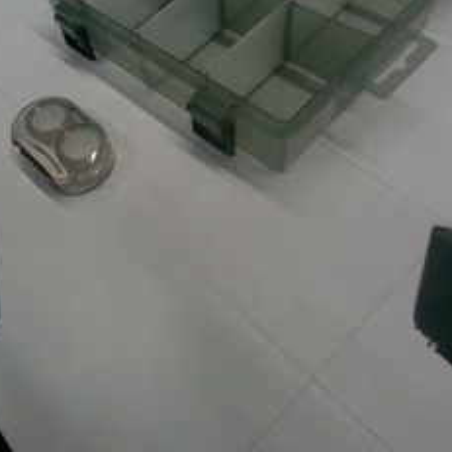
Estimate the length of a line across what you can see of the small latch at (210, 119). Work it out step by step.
Actual span ≈ 2.6 cm
Endpoints: (189, 106), (233, 135)
Span in pixels = √((233 - 189)² + (135 - 106)²) = 53 px
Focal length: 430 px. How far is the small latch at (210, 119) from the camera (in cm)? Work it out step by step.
Distance = focal length × actual span / span in pixels = 430 × 2.6 / 53 = 21.1 cm
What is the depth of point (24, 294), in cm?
20.9
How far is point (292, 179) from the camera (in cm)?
21.1
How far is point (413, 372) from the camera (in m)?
0.164
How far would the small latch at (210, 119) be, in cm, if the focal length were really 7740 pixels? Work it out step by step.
Distance = focal length × actual span / span in pixels = 7740 × 2.6 / 53 = 379.7 cm
